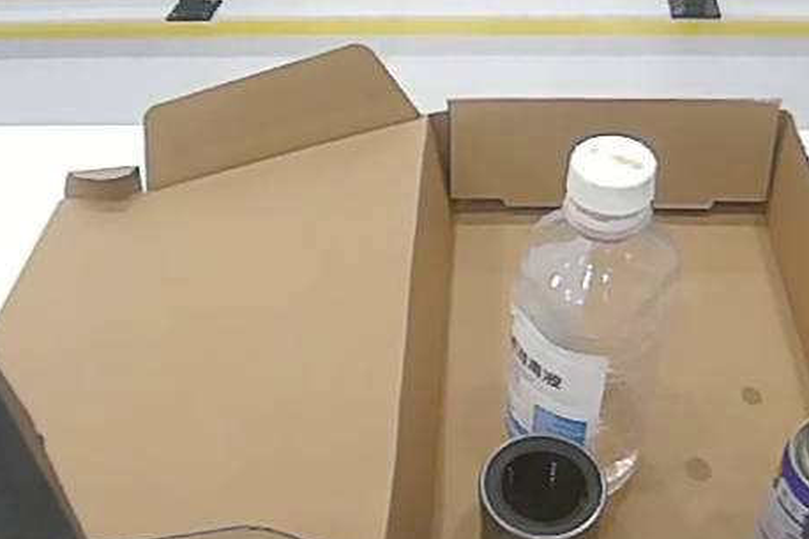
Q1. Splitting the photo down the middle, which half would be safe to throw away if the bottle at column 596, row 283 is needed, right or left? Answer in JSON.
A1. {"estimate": "left"}

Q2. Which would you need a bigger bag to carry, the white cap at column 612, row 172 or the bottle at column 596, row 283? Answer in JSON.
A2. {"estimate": "the bottle"}

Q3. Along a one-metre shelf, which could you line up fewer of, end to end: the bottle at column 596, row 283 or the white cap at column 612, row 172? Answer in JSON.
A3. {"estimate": "the bottle"}

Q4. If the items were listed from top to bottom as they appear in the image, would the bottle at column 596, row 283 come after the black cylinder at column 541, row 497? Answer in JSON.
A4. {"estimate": "no"}

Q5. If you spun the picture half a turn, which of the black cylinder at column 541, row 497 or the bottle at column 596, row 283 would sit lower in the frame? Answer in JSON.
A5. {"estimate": "the bottle"}

